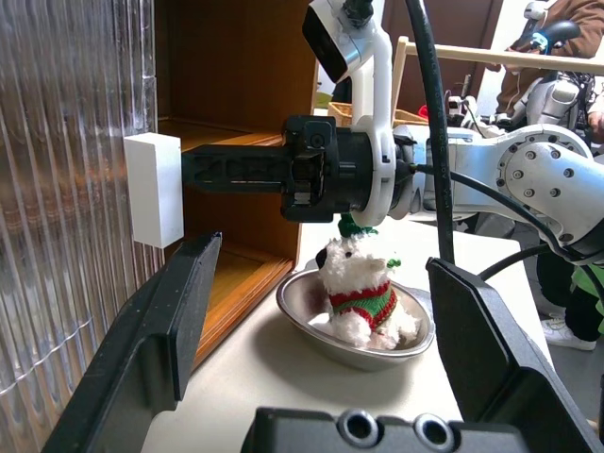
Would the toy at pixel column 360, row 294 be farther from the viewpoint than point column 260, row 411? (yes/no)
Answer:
Yes
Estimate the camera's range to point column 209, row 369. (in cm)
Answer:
Approx. 32.0 cm
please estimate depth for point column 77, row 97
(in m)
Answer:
Approx. 0.159 m
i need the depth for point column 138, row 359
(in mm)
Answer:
Approx. 65 mm
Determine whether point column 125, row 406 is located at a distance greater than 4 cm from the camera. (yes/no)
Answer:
Yes
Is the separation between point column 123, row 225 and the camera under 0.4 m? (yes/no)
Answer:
Yes
